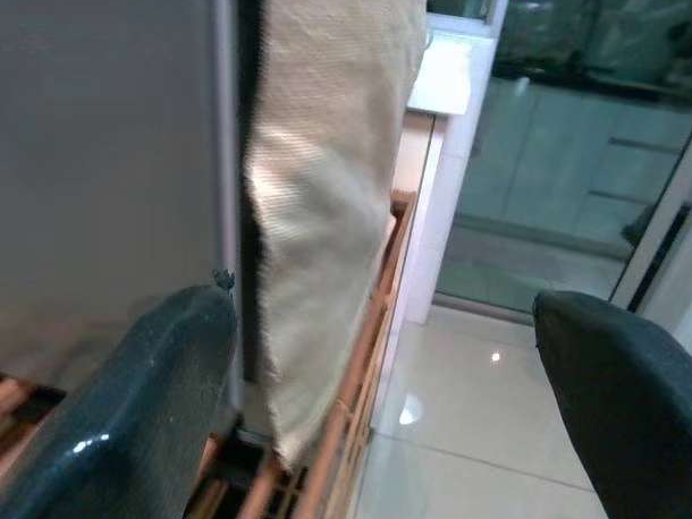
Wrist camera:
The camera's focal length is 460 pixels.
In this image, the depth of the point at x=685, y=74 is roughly 105.8 cm.
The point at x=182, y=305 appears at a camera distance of 8.0 cm.
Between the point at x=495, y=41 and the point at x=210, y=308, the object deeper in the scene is the point at x=495, y=41.
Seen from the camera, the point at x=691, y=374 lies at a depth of 6.5 cm.
